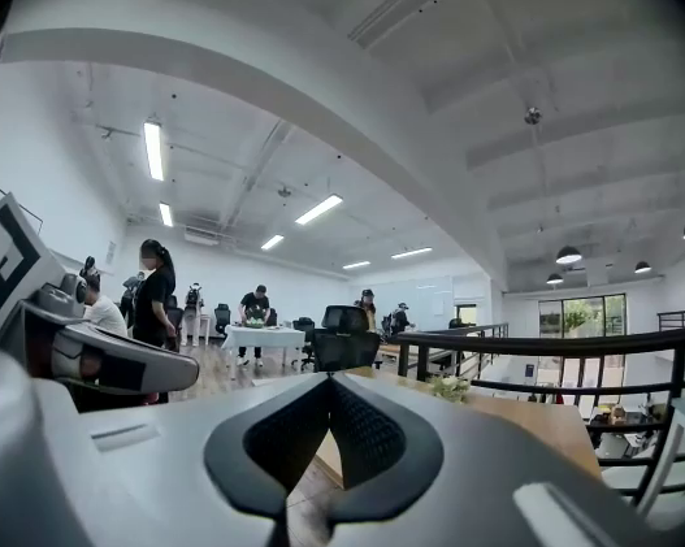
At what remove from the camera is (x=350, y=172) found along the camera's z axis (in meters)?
3.422

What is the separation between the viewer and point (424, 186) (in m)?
1.541

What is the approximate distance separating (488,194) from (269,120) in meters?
4.197

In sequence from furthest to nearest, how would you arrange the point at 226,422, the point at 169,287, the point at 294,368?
the point at 294,368 > the point at 169,287 > the point at 226,422

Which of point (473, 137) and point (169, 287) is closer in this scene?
point (169, 287)

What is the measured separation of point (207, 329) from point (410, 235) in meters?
6.395

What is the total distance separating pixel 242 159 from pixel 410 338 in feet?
11.576

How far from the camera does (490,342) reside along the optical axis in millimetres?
828

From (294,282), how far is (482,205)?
18.439 ft

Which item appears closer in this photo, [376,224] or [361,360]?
[361,360]

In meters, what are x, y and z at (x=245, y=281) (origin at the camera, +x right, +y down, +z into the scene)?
(-2.951, 0.223, 5.563)

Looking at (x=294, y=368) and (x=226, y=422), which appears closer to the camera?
(x=226, y=422)

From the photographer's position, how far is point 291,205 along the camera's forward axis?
448.8 cm

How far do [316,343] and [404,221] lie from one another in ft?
15.146

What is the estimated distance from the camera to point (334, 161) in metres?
3.176

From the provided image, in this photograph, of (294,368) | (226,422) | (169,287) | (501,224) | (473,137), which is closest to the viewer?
(226,422)

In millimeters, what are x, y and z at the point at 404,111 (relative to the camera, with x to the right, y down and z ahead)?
(636, -1631, 1621)

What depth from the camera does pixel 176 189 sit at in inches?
128.39

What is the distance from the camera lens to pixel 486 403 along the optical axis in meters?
0.625

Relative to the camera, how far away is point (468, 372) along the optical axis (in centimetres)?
243.3

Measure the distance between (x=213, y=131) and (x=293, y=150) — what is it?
125.5 cm

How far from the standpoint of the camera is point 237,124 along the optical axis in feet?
6.988

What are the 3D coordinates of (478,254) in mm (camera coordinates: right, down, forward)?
(2307, -343, 2968)
